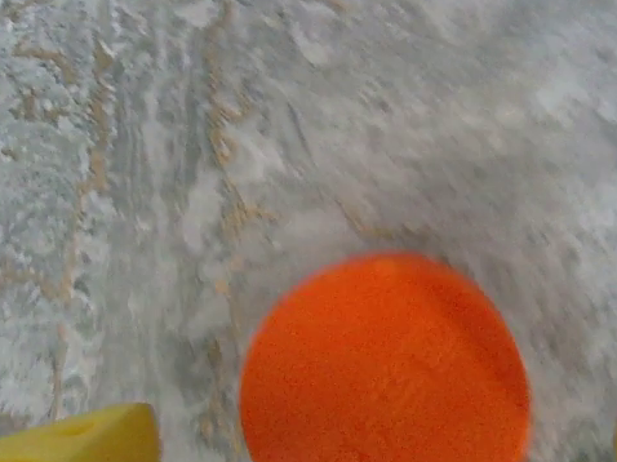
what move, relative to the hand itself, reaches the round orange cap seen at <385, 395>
0.0 inches left, 0.4 inches up, 0.2 inches back
